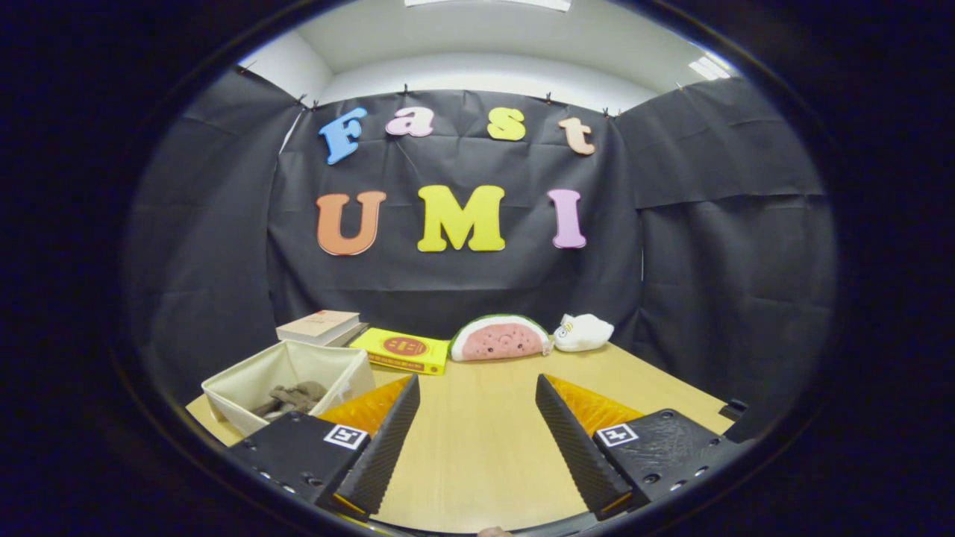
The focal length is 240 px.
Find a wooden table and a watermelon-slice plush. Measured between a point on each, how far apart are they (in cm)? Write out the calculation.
Wooden table: at (477, 447), depth ≈ 29.3 cm
Watermelon-slice plush: at (500, 339), depth ≈ 65.4 cm
Difference across the image ≈ 12.9 cm
Depth difference = 65.4 - 29.3 = 36.1 cm
Distance = √(difference across the image² + depth difference²) = √(12.9² + 36.1²) = 38.3 cm
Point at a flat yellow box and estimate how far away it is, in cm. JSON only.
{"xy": [403, 350], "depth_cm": 59.8}
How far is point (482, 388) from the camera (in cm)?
51.2
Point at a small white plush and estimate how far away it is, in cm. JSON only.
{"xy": [582, 332], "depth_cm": 68.4}
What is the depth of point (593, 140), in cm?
107.6
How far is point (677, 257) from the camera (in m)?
0.866
